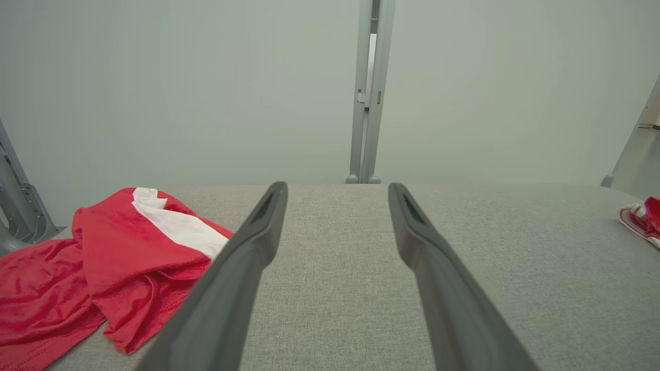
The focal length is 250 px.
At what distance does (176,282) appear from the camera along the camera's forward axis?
0.244 m

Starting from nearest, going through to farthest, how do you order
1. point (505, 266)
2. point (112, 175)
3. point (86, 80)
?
point (505, 266)
point (86, 80)
point (112, 175)

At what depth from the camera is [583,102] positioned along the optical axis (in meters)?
0.762

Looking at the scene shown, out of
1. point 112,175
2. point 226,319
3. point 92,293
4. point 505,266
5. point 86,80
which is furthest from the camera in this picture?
point 112,175

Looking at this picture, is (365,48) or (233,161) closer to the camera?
(365,48)

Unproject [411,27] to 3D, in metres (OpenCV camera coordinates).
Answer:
(0.211, -0.383, 0.638)

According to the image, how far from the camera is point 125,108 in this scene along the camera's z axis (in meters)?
0.667

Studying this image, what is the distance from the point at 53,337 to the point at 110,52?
0.680 m

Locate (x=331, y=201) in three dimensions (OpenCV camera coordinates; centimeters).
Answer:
(0.4, 4.1, 41.5)

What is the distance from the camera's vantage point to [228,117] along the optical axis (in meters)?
0.706

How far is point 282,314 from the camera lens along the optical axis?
23.1 cm

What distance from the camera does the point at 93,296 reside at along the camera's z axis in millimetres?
211

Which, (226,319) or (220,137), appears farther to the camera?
(220,137)

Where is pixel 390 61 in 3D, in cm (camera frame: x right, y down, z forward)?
(16.4, -30.8, 67.2)

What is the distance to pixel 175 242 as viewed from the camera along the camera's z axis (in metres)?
0.278

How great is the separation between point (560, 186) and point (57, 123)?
4.117 feet

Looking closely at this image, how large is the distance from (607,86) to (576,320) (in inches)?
36.24

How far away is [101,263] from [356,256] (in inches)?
9.98

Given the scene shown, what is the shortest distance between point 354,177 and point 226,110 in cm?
42.6

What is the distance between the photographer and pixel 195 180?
777 millimetres

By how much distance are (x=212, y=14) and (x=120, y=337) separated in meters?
0.666

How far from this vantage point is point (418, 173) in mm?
829
